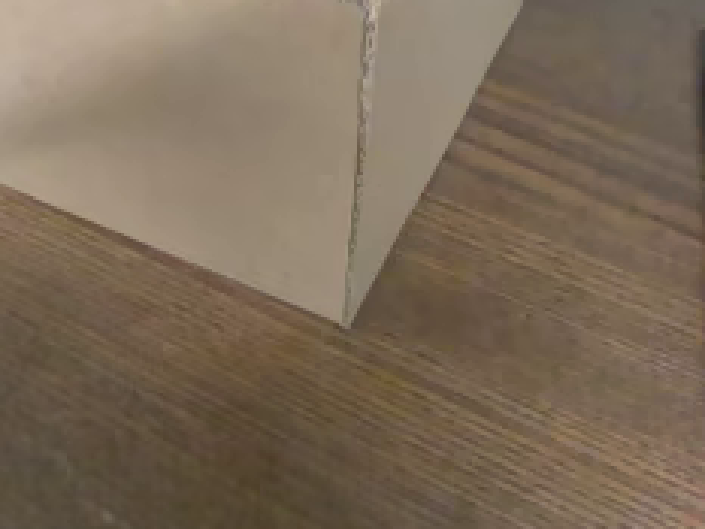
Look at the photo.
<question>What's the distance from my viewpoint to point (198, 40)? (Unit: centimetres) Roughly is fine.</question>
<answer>It's about 20 centimetres away.</answer>
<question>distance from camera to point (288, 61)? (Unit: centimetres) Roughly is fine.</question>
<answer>Around 19 centimetres.</answer>
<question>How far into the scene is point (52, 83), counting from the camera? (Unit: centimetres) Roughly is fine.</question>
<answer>23 centimetres.</answer>
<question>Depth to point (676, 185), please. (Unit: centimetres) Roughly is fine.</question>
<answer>It's roughly 28 centimetres from the lens.</answer>
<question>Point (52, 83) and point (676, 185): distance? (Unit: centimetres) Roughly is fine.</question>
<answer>Close to 17 centimetres.</answer>
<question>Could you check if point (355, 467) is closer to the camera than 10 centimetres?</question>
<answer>nope</answer>
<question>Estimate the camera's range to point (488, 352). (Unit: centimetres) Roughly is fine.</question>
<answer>Close to 25 centimetres.</answer>
